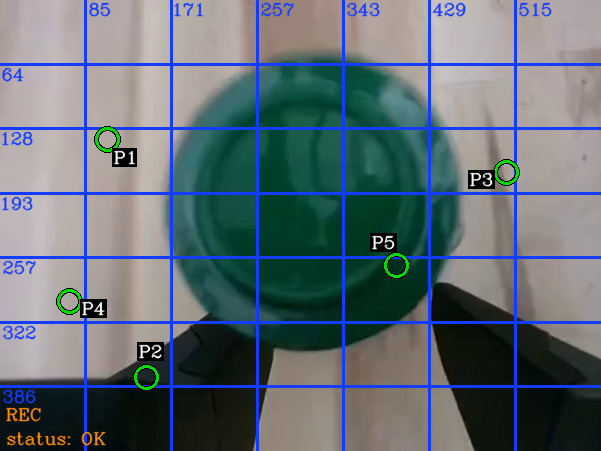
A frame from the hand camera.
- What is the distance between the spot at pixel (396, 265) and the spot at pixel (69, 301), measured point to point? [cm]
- 17.4 cm.
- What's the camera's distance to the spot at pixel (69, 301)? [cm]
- 18.5 cm.
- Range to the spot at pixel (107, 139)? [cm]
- 19.1 cm.
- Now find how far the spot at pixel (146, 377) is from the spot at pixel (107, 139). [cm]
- 16.1 cm.
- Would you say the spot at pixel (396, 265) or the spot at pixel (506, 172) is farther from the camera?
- The spot at pixel (506, 172).
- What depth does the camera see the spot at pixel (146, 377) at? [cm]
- 5.8 cm.
